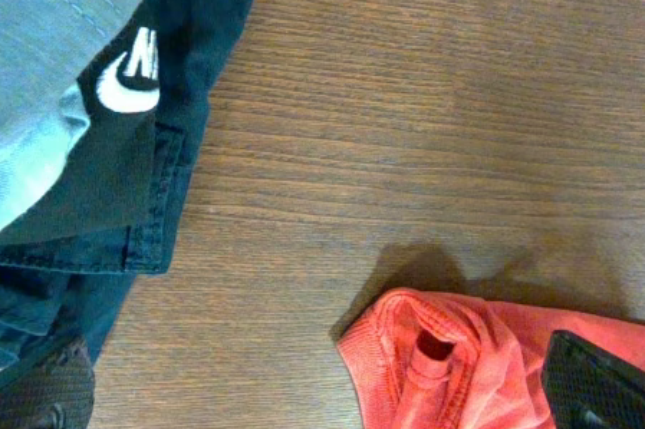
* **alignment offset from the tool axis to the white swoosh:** 2.1 inches to the left / 1.5 inches up.
